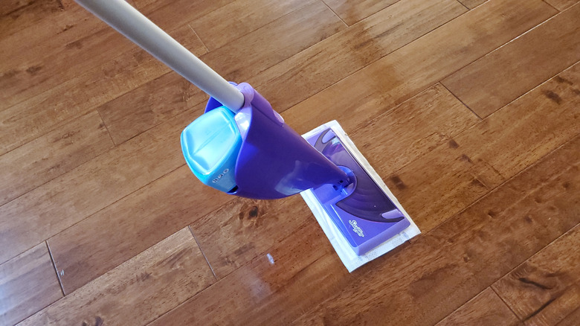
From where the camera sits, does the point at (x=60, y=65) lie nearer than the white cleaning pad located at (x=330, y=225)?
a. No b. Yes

a

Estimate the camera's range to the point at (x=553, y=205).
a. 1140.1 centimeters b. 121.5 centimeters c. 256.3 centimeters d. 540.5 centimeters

b

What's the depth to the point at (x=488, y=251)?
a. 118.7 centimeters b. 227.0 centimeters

a

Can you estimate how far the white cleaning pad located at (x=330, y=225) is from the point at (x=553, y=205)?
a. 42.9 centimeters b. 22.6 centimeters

a

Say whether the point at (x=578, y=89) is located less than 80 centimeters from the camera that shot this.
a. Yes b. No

b

